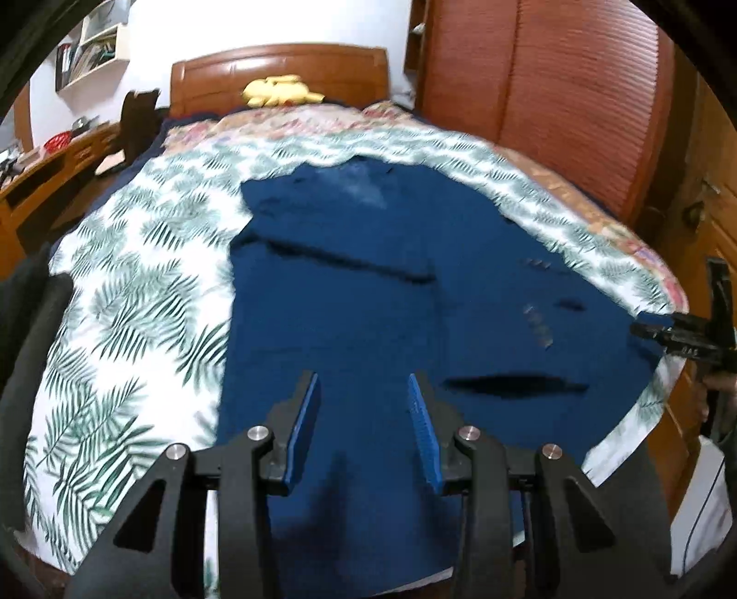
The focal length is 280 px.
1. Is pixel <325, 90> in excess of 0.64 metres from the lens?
yes
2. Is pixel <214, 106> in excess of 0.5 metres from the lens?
yes
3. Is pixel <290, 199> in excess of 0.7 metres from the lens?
no
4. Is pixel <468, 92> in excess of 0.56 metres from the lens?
yes
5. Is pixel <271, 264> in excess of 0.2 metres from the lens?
yes
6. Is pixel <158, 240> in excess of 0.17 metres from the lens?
yes
